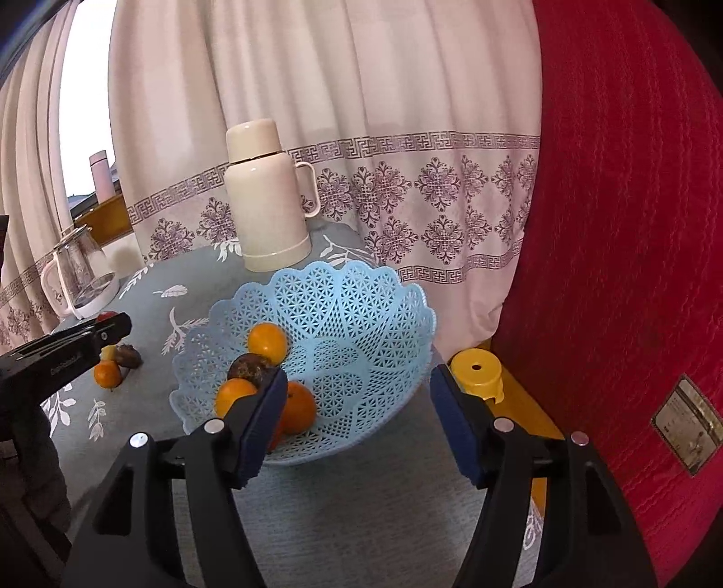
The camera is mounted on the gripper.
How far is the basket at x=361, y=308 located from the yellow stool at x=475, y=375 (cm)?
about 79.5 cm
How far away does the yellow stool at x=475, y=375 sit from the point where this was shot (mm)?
about 901 mm
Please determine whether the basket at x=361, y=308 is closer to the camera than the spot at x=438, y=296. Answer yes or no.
yes
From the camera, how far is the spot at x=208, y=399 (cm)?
about 19.0 cm
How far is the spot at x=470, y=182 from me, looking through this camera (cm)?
about 73.1 cm
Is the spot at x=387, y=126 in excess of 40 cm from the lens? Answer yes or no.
yes
